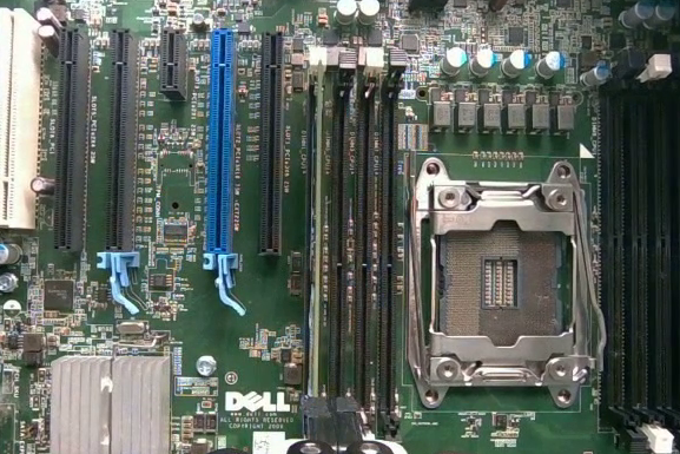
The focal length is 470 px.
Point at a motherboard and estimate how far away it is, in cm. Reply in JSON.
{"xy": [252, 191], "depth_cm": 19.4}
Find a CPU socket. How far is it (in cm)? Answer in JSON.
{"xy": [501, 280], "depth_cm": 19.3}
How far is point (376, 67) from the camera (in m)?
0.178
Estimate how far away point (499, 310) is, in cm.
19.3
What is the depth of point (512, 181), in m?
0.197
